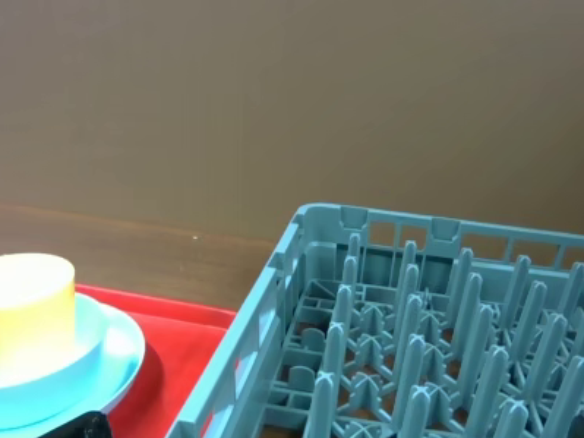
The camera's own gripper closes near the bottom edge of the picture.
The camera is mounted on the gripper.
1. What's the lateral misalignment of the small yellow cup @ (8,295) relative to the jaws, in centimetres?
The lateral shift required before the jaws line up with the small yellow cup @ (8,295) is 21.7 cm to the left.
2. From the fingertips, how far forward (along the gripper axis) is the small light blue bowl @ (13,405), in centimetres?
The forward offset of the small light blue bowl @ (13,405) from the gripper's fingertips along the gripper's axis is 15.8 cm.
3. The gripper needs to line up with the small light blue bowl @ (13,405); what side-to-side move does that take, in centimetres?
The lateral shift required before the jaws line up with the small light blue bowl @ (13,405) is 20.5 cm to the left.
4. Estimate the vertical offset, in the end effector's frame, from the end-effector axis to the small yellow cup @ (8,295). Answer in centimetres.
For the arm to point straight at the small yellow cup @ (8,295), its up/down shift in the gripper frame is 7.6 cm down.
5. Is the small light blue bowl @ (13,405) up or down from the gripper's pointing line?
To aim directly at the small light blue bowl @ (13,405), the end effector must shift, in its own frame, down.
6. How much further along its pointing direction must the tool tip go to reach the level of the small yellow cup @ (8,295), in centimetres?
For the fingertips to be even with the small yellow cup @ (8,295), the arm must advance 19.7 cm.
